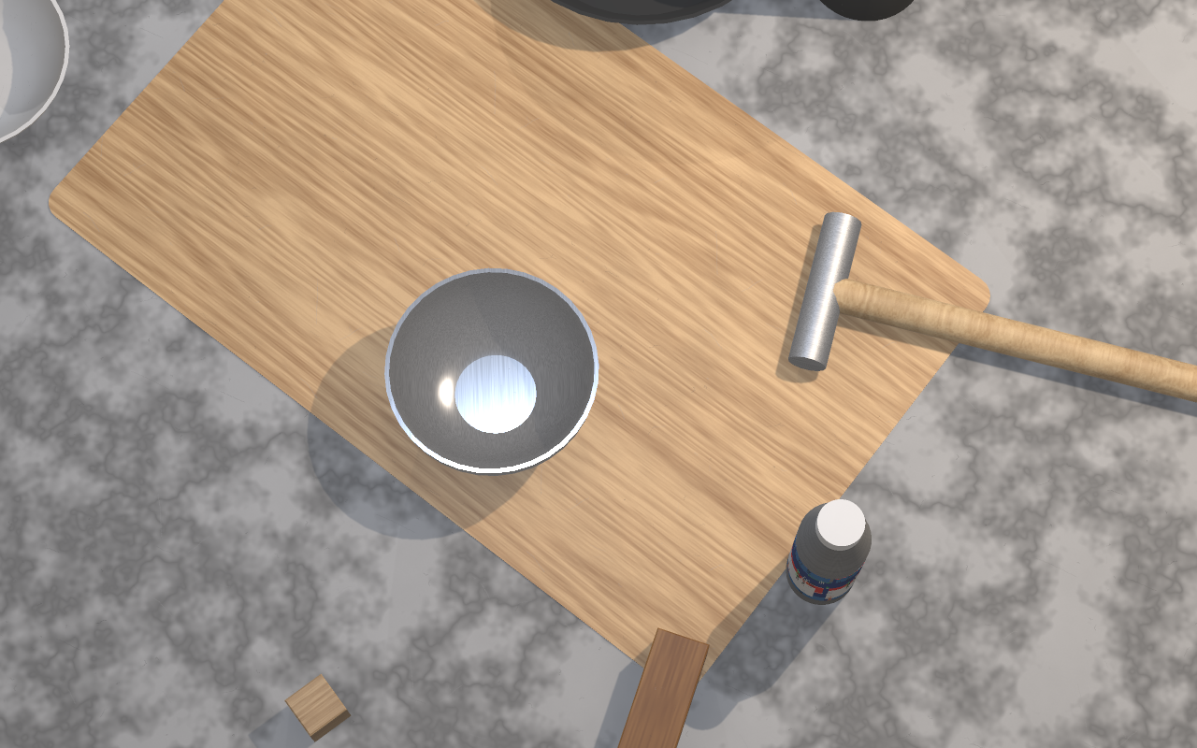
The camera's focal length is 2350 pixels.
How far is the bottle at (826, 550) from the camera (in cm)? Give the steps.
True span: about 4.6 cm
Opposite edges: (795, 535), (861, 567)
Span in the image = sqrt((861 - 795)^2 + (567 - 535)^2) = 73 px
Depth = focal length * true span / span in the image = 2350 * 4.6 / 73 = 148.1 cm
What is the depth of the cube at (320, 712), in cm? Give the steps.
True span: about 3.3 cm
Opposite edges: (303, 687), (332, 728)
Span in the image = sqrt((332 - 303)^2 + (728 - 687)^2) = 50 px
Depth = focal length * true span / span in the image = 2350 * 3.3 / 50 = 155.1 cm
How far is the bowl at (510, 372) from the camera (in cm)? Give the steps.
True span: about 14.4 cm
Opposite edges: (384, 372), (598, 372)
Span in the image = 598 - 384 = 214 px
Depth = focal length * true span / span in the image = 2350 * 14.4 / 214 = 158.1 cm
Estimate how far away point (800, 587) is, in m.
1.575
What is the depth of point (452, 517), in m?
1.616
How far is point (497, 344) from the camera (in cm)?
164.6
